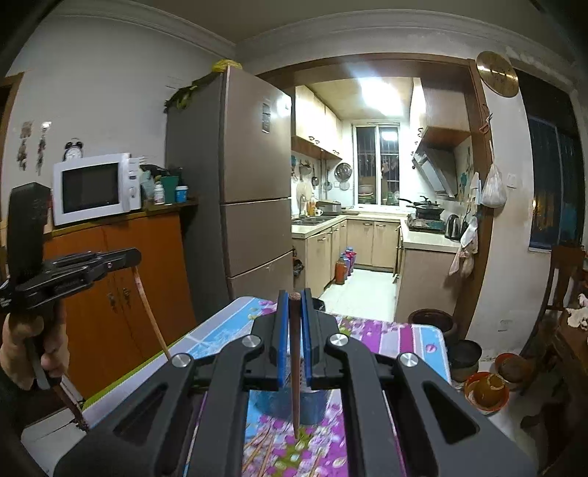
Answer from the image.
- deeper of the spot at pixel (182, 223) and the spot at pixel (395, 79): spot at pixel (395, 79)
- distance from camera to the spot at pixel (246, 152) (m): 1.01
- the spot at pixel (342, 234) compared to the spot at pixel (250, 60), nearer: spot at pixel (250, 60)
- depth diff the spot at pixel (459, 300) - the spot at pixel (393, 352) (m): 0.82
- Distance (the spot at pixel (342, 234), the spot at pixel (395, 79)) (m): 2.00
